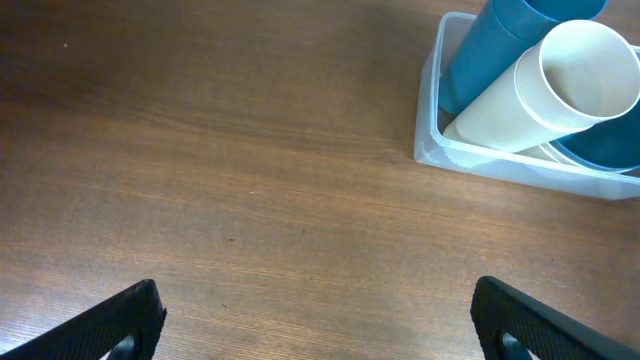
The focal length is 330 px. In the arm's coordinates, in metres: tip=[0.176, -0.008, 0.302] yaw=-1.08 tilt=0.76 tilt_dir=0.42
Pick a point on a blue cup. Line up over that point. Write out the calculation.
Blue cup: pixel (514, 23)
Going straight down, the gripper lands at: (302, 285)
Offset right in the image ≈ 0.190 m
Offset up in the image ≈ 0.235 m
Image right, in the arm's axes = (cos(yaw), sin(yaw)) = (cos(-1.08), sin(-1.08)) = (0.471, -0.882)
Image up, in the arm's axes = (-sin(yaw), cos(yaw)) = (0.882, 0.471)
Move = offset right * image right + offset up * image up = 0.190 * (0.471, -0.882) + 0.235 * (0.882, 0.471) = (0.297, -0.057) m
Target = tip + move = (0.176, -0.008) + (0.297, -0.057) = (0.473, -0.065) m
Distance to move = sqrt(0.297^2 + (-0.057)^2) = 0.302 m
Lined up before the move (within 0.02 m)? 0.302 >= 0.02, so no
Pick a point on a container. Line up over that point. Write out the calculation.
Container: pixel (443, 153)
Going straight down, the gripper lands at: (302, 285)
Offset right in the image ≈ 0.166 m
Offset up in the image ≈ 0.153 m
Image right, in the arm's axes = (cos(yaw), sin(yaw)) = (cos(-1.08), sin(-1.08)) = (0.471, -0.882)
Image up, in the arm's axes = (-sin(yaw), cos(yaw)) = (0.882, 0.471)
Move = offset right * image right + offset up * image up = 0.166 * (0.471, -0.882) + 0.153 * (0.882, 0.471) = (0.213, -0.074) m
Target = tip + move = (0.176, -0.008) + (0.213, -0.074) = (0.389, -0.082) m
Distance to move = sqrt(0.213^2 + (-0.074)^2) = 0.225 m
Lined up before the move (within 0.02 m)? 0.225 >= 0.02, so no
